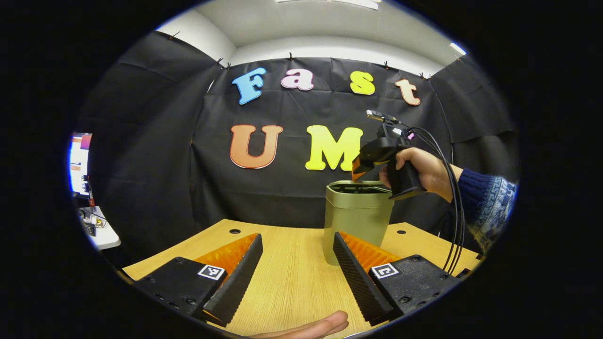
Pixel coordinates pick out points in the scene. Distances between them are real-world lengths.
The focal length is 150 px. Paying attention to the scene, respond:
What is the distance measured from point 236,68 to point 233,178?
40.98 inches

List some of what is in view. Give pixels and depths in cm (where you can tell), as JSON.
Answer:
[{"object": "lit screen", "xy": [80, 162]}, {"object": "bin", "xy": [355, 216], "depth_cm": 37.9}, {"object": "blue knitted sleeve", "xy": [487, 202]}, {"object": "light wooden table", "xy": [292, 282], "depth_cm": 31.3}, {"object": "white desk", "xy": [101, 233]}]

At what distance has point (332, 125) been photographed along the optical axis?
0.908 meters

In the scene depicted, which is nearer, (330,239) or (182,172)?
(330,239)

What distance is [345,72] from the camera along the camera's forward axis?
88.9 cm

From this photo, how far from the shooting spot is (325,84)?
0.923m

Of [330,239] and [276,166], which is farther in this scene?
[276,166]

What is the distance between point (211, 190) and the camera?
812 mm

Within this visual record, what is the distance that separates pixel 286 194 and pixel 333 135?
49.9cm

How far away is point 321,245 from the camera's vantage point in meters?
0.565

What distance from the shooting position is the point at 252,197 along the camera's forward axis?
82.6cm

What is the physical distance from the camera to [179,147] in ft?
2.239

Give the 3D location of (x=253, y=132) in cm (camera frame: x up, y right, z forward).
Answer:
(28.3, -27.9, 85.9)

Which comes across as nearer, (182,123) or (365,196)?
(365,196)

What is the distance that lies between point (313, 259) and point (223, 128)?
935 mm

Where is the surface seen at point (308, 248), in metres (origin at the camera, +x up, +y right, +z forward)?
(-0.343, 0.036, 0.533)

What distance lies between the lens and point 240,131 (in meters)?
0.848

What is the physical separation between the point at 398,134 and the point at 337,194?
243 mm
